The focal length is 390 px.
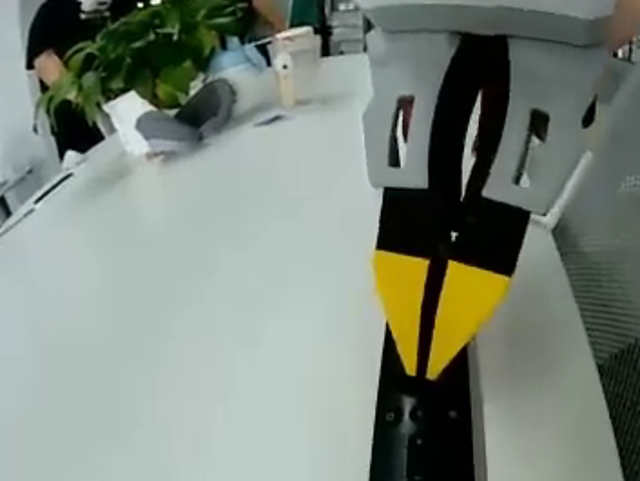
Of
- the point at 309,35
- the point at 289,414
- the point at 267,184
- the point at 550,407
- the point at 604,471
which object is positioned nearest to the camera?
the point at 604,471

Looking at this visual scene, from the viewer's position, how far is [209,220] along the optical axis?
1.097 feet

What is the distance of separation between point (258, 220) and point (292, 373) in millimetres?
162

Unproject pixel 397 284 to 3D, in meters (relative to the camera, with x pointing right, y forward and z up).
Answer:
(0.027, 0.129, -0.015)

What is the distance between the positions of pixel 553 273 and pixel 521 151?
4.97 inches

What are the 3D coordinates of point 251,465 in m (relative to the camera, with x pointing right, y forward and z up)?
(-0.034, 0.138, -0.089)

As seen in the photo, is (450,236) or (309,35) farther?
(309,35)

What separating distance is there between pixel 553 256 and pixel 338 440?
0.565 ft

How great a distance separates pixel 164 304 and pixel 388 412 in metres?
0.180

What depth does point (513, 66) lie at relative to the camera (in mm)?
105

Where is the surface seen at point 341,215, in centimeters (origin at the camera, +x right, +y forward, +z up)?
(1.6, 29.1, 1.9)

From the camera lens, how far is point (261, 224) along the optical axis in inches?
11.99

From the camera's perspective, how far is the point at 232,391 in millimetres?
174

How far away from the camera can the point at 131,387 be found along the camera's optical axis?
0.192 m

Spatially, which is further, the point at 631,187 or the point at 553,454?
the point at 631,187

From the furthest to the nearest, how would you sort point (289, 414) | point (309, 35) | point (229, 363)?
point (309, 35) > point (229, 363) > point (289, 414)

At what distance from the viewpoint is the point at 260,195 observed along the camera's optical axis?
35.4 cm

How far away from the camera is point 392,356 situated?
0.492 ft

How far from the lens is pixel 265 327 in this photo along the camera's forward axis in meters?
0.205

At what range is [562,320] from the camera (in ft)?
0.541

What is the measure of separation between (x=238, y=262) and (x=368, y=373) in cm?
13.6

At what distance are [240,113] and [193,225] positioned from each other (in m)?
0.393

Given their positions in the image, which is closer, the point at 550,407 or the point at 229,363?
the point at 550,407
